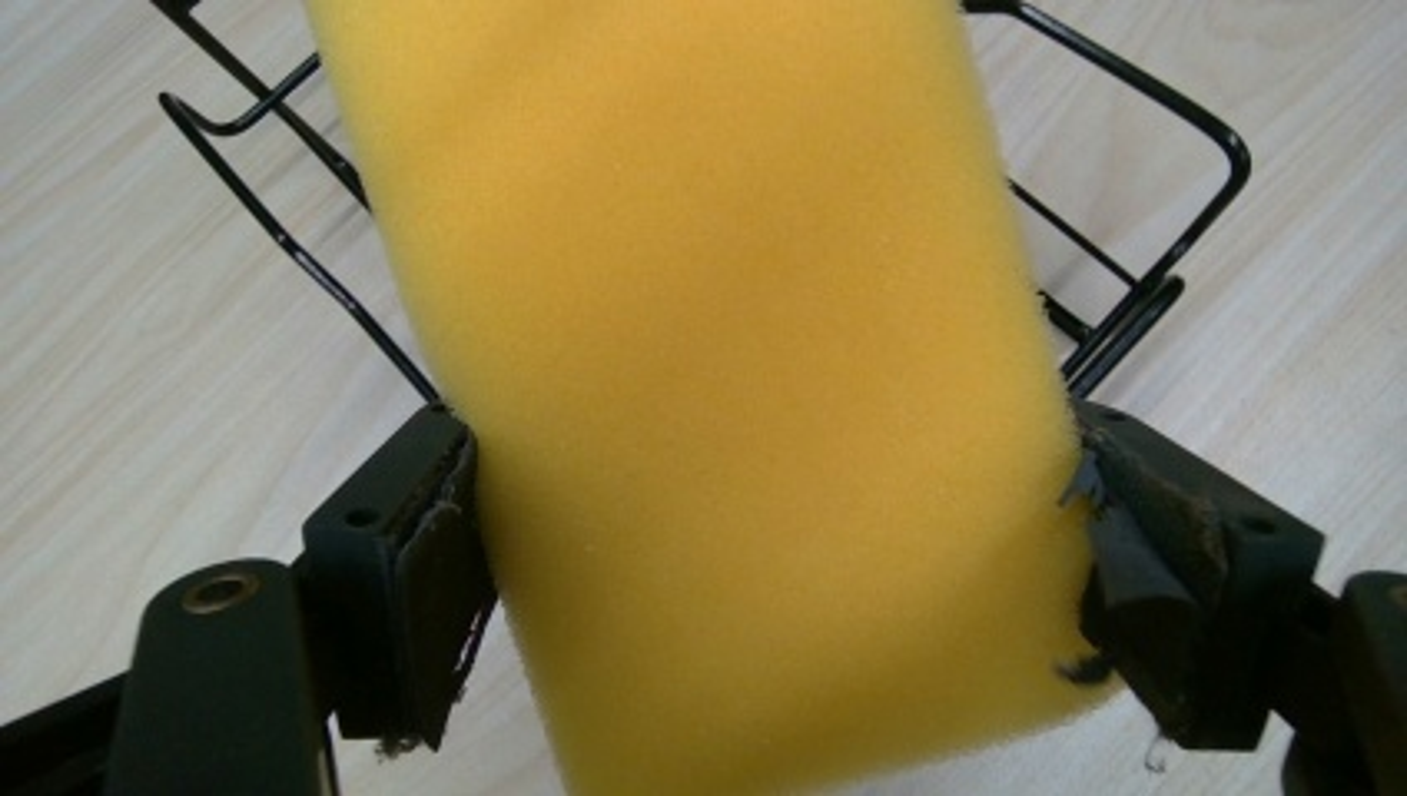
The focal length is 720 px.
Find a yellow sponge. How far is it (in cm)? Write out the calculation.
Pixel: (715, 363)
Endpoints: (467, 423), (1026, 266)
Size in the image = sqrt((1026 - 467)**2 + (423 - 266)**2) = 581 px
True size ~ 6.9 cm
Depth = focal length * true size / size in the image = 720 * 6.9 / 581 = 8.6 cm
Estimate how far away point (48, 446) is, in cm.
21.4
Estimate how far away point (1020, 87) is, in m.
0.204
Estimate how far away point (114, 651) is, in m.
0.196
